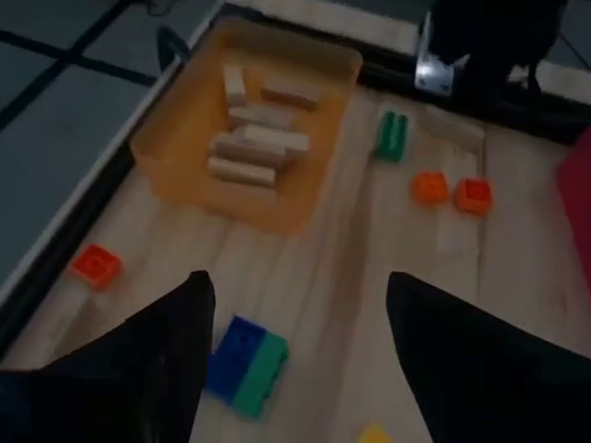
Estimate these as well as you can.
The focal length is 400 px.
- Toward the green brick at pixel (255, 389), does the tan wooden block at pixel (233, 171) need to move up or down in the image?
- down
- Estimate from the photo: is the small blue brick at pixel (233, 356) more than 12cm from the gripper's fingertips in a straight line?
- yes
- If I jog the gripper right, will it be heading toward the green brick at pixel (255, 389)?
- no
- To avoid the tan wooden block at pixel (233, 171), does the gripper go right or left?
- right
